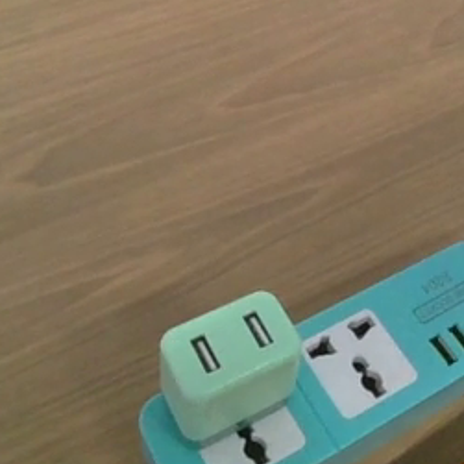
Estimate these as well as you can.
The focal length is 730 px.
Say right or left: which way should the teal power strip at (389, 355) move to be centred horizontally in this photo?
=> left
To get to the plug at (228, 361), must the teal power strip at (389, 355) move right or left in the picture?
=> left
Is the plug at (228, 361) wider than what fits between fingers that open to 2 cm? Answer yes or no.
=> yes
